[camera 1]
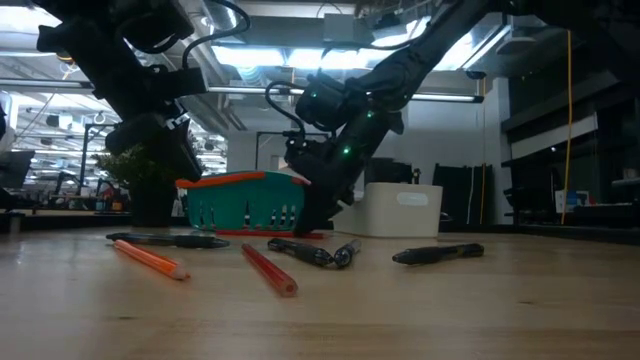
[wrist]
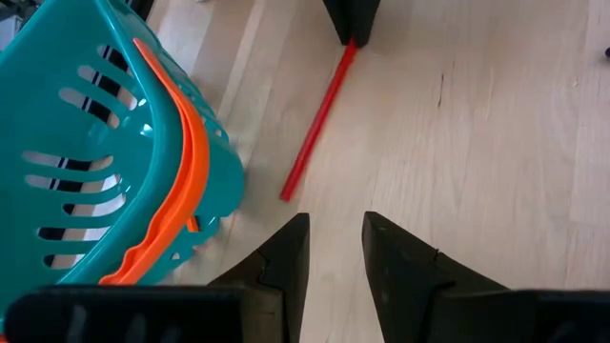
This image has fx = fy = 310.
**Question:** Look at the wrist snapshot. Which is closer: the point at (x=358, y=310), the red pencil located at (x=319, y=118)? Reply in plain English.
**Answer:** When the point at (x=358, y=310) and the red pencil located at (x=319, y=118) are compared by distance to the camera, the closer is the point at (x=358, y=310).

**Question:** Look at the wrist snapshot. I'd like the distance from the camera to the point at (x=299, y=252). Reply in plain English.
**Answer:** The camera is separated from the point at (x=299, y=252) by 0.077 m.

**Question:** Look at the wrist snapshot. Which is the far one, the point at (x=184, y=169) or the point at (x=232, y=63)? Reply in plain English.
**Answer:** Comparing the point at (x=184, y=169) with the point at (x=232, y=63), the object at greater depth is the point at (x=232, y=63).

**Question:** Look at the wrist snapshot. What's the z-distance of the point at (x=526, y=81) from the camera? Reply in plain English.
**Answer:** Relative to the camera, the point at (x=526, y=81) sits at a depth of 0.169 m.

